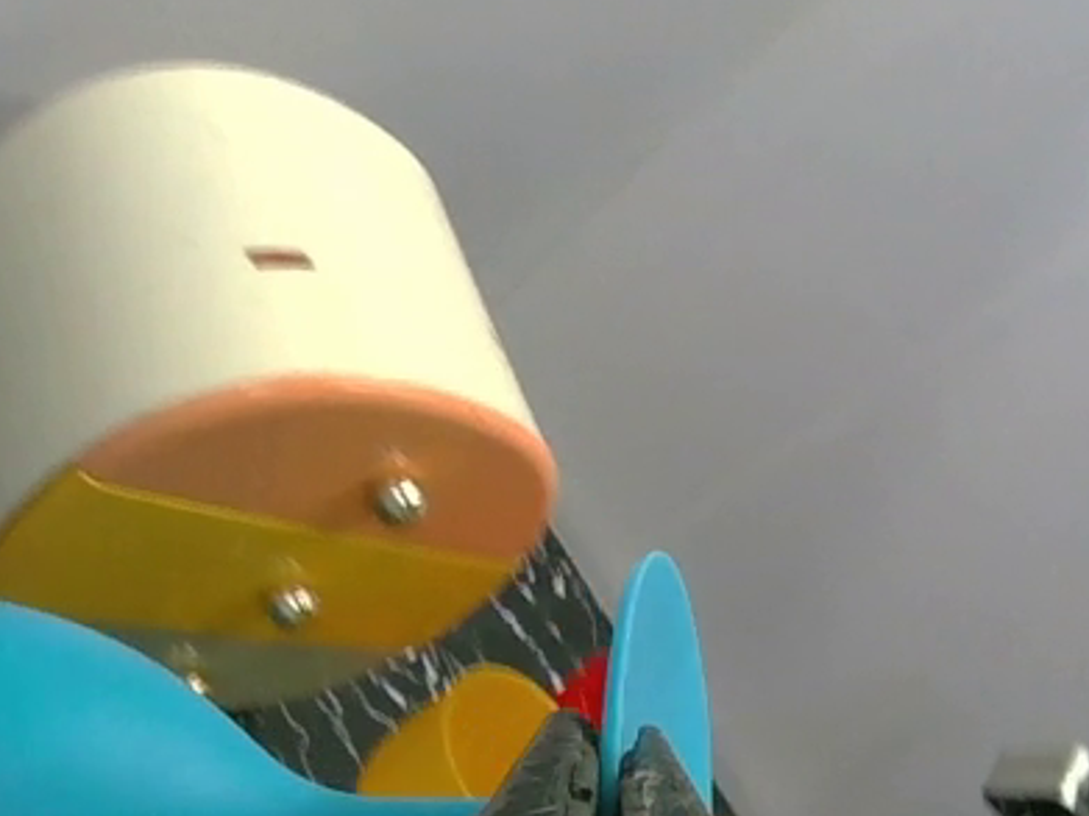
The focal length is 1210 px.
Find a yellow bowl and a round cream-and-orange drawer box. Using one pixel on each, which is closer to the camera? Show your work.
Yellow bowl: at (444, 758), depth ≈ 48.6 cm
Round cream-and-orange drawer box: at (249, 466), depth ≈ 42.9 cm
Depths: 42.9 < 48.6
Closer to the camera: round cream-and-orange drawer box
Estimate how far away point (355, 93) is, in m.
0.629
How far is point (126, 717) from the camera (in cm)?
16.9
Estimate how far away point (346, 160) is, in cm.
49.0
